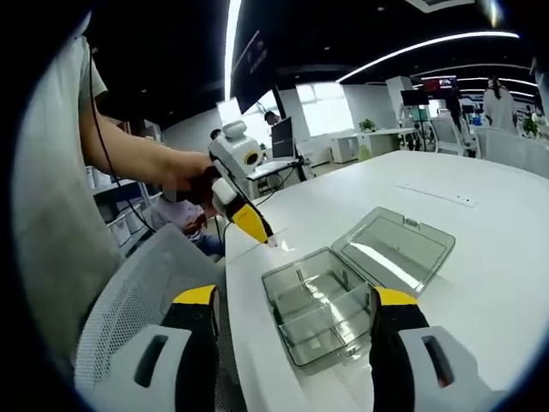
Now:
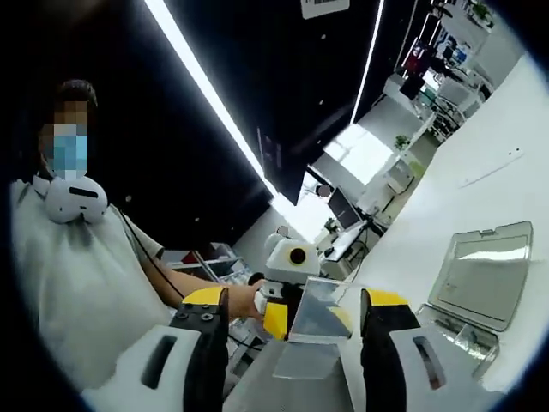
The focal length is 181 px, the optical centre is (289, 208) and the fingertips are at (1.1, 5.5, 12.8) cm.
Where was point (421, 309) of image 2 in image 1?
[323, 250]
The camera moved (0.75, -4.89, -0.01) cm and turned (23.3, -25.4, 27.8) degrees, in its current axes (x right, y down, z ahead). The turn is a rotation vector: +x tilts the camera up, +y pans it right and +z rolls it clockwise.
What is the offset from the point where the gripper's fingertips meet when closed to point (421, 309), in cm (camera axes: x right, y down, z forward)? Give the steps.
Same point in image 1: (323, 250)
Lens distortion: too large to triangulate
Depth by eye: about 18.7 cm
Right of the camera: about 20.1 cm
Down from the camera: about 15.3 cm
From the fingertips = (right, down, depth) - fingertips = (20.1, 15.3, 18.7) - (1.1, 5.5, 12.8) = (19.0, 9.8, 5.9) cm
Is that point where the fingertips would close? no
